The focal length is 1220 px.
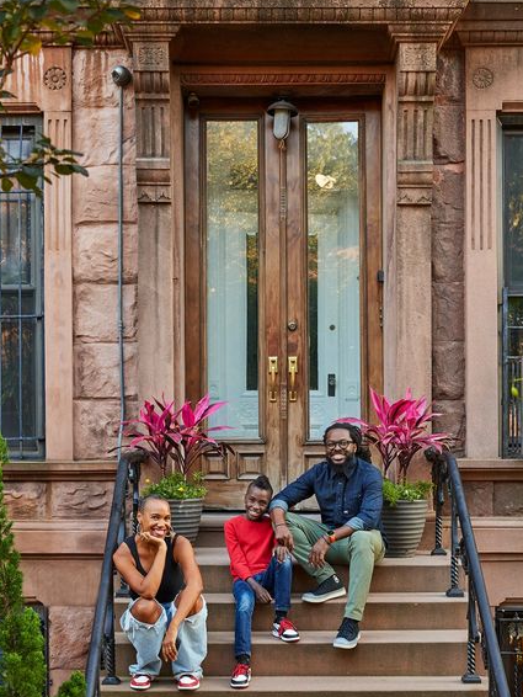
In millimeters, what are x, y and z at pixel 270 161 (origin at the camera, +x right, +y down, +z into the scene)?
(66, -1425, 9297)

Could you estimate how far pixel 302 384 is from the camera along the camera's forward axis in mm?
9254

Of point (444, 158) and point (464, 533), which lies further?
point (444, 158)

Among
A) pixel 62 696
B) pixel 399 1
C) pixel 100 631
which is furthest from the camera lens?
pixel 399 1

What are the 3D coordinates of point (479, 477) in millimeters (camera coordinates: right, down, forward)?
(1563, 923, 8749)

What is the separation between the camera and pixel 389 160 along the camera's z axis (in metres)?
8.84

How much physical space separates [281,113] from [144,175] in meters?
1.26

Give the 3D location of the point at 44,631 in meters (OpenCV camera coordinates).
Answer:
(-1.55, 2.02, 8.71)

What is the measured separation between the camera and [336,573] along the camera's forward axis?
7.91 meters

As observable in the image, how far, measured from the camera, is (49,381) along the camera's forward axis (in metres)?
8.83

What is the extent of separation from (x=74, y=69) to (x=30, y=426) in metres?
2.64

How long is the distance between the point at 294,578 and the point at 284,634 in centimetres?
63

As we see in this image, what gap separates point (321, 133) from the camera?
9344mm

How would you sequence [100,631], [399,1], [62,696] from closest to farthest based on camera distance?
[62,696] → [100,631] → [399,1]

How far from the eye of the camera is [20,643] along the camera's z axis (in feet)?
17.2

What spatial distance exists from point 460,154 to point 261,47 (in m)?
1.64

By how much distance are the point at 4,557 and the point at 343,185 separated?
4.92 metres

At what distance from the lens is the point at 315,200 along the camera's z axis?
9371 mm

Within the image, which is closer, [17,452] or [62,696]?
[62,696]

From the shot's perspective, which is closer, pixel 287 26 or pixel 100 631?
pixel 100 631

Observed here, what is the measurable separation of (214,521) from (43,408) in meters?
1.52

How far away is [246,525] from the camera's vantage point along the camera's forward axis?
7714mm

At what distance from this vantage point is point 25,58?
8907mm
